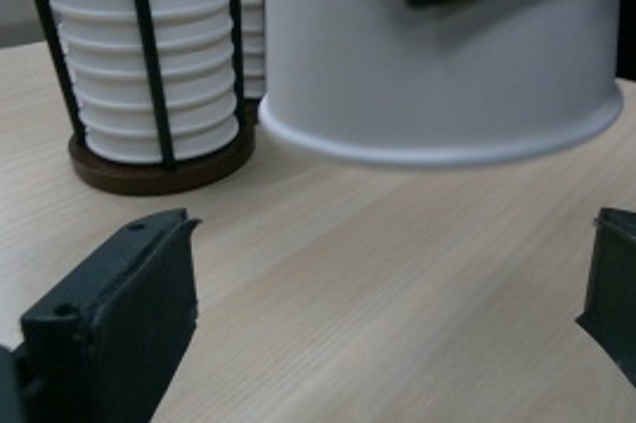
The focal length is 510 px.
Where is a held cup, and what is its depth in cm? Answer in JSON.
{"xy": [440, 46], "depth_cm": 8.9}
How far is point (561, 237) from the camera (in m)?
0.251
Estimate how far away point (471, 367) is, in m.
0.183
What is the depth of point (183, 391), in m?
0.171
